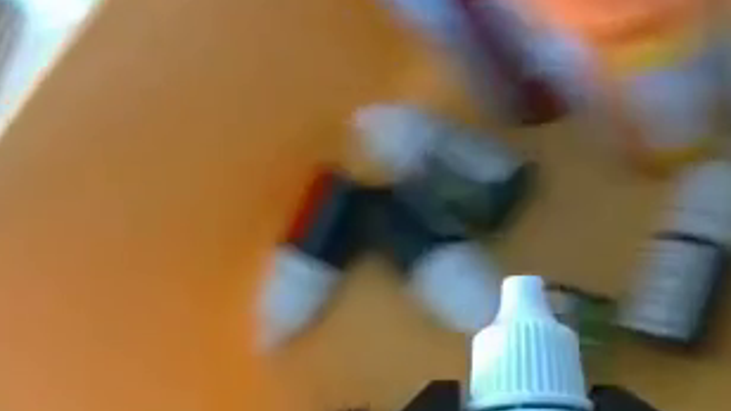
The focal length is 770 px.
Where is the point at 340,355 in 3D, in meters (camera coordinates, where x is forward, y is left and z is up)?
(0.198, 0.006, -0.039)

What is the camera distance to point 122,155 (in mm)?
173

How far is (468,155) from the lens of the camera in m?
0.183

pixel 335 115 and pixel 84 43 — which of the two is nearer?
pixel 84 43

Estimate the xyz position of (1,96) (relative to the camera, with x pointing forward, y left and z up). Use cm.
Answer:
(29.1, 12.5, 3.7)

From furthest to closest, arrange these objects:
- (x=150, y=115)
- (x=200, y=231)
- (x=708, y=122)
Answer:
(x=200, y=231) > (x=150, y=115) > (x=708, y=122)

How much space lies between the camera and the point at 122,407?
0.535 feet

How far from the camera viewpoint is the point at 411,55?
0.206 meters

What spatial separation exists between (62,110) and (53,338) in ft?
0.151

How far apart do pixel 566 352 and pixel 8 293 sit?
11.8 cm

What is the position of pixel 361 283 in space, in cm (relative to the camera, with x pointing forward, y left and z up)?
(20.1, 0.0, -2.1)

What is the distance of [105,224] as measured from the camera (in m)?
0.177

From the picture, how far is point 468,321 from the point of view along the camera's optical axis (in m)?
0.175

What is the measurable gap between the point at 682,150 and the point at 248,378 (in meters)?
0.119

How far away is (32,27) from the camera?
29.3 centimetres

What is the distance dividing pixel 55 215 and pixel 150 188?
0.021 m

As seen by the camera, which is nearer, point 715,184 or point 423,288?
point 715,184

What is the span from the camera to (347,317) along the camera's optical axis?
0.200 m

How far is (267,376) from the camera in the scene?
20.2 cm

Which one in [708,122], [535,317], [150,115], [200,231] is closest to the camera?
[535,317]

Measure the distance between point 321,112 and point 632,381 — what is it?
101 millimetres

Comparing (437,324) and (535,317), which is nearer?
(535,317)

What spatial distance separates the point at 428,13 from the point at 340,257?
70mm
